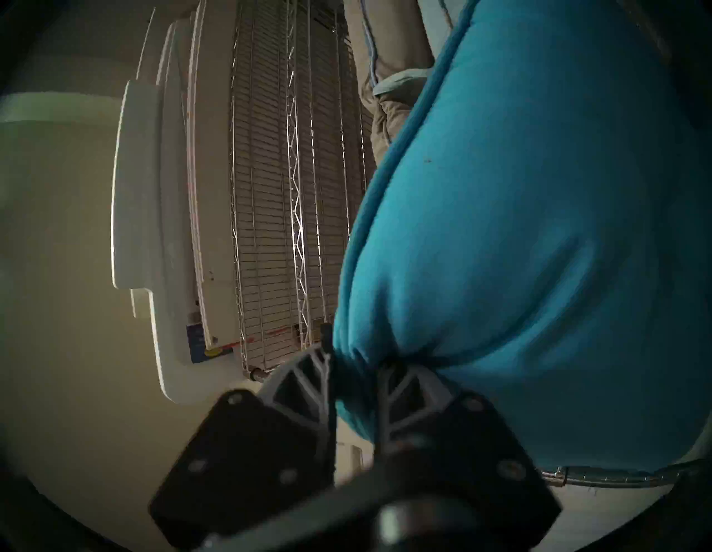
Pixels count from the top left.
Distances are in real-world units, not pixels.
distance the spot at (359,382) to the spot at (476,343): 4.6 centimetres
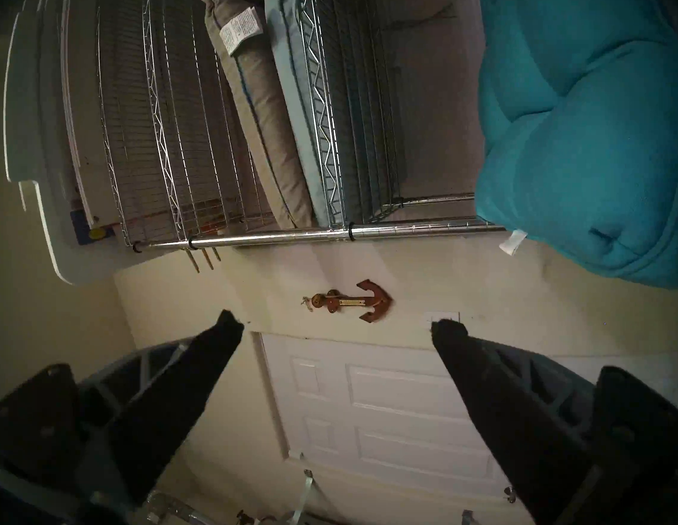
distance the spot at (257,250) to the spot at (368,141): 72.6 centimetres
